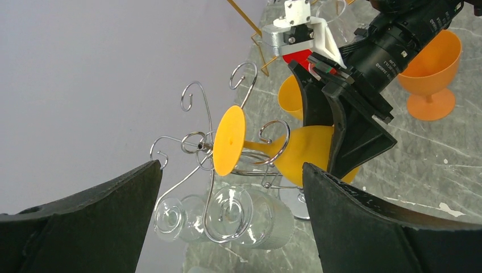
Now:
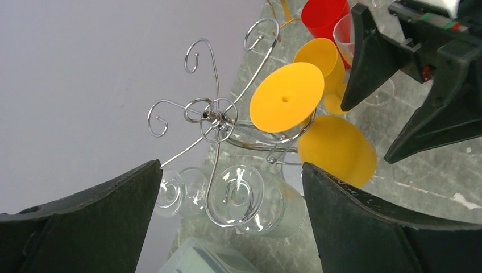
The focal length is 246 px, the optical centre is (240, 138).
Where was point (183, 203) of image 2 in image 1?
[184, 228]
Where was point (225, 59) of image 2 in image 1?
[220, 95]
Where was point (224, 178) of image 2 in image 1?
[218, 200]
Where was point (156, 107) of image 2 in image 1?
[157, 143]
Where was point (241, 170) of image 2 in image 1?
[232, 191]
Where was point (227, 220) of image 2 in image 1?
[222, 236]
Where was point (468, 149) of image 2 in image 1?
[445, 161]
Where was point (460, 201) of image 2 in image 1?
[445, 210]
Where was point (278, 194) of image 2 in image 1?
[267, 209]
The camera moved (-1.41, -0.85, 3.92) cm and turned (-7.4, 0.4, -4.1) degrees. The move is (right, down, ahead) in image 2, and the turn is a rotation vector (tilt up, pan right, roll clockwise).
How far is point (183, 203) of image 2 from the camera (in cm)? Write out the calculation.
Same point in image 1: (184, 228)
Lens distortion: small
Corrected for the turn = (184, 228) rotated by (7.4, -0.4, 4.1) degrees = (179, 189)
Parallax in y = 189 - 203 = -14 px
Pixels from centre = 189 - 138 = 51 px
Depth = (focal length * move down - pixels from centre * move ahead) / parallax = (246 * (-0.85) - 51 * 3.92) / (-14) = (-209.1 - 199.92) / (-14) = -409.02 / (-14) = 29.2 cm
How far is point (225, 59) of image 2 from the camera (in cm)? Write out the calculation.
Same point in image 1: (220, 95)
Lens distortion: small
Corrected for the turn = (220, 95) rotated by (7.4, -0.4, 4.1) degrees = (222, 60)
Parallax in x = 222 - 225 = -3 px, too small to triangulate
Depth by eye ≈ 73.1 cm
